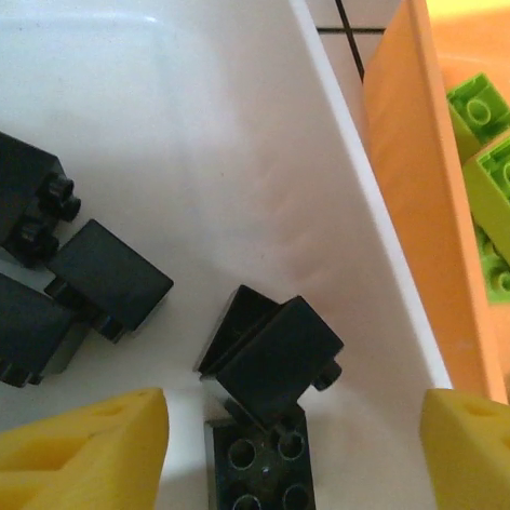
(1) Which way — right or left — should the gripper move to line up with the orange tray at column 418, row 186?
Solution: right
(2) With the white tray at column 213, row 109 held still, would the gripper need to move right to line up with it? Write 1 for yes and 0 for no.
Solution: 0
(3) Does moving the black brick at column 271, row 357 to where the white tray at column 213, row 109 is mean moving it farther from the camera or closer to the camera?
Solution: farther
(4) Quick one: in the image, is the black brick at column 271, row 357 right of the orange tray at column 418, row 186 or left of it?
Solution: left
